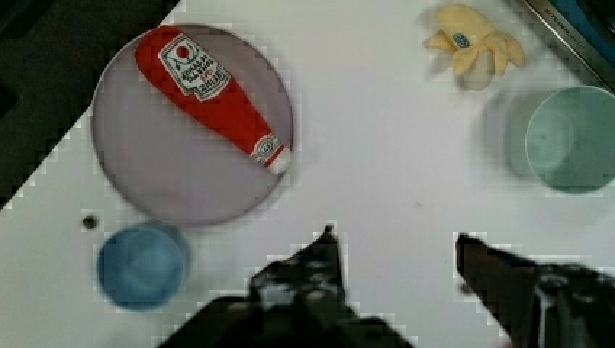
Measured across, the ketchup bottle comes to 6.6 cm.
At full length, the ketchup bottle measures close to 22.8 cm.
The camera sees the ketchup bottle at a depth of 52.5 cm.
